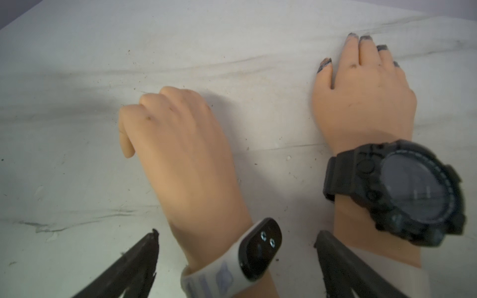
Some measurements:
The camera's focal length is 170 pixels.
How far do the arm's fingertips sit from the black watch seen at column 393, row 177? No need to be exact.
Answer:
About 9 cm
Guess how far the white watch seen at column 239, row 268 is from the lens. No need to be exact.
Answer:
About 8 cm
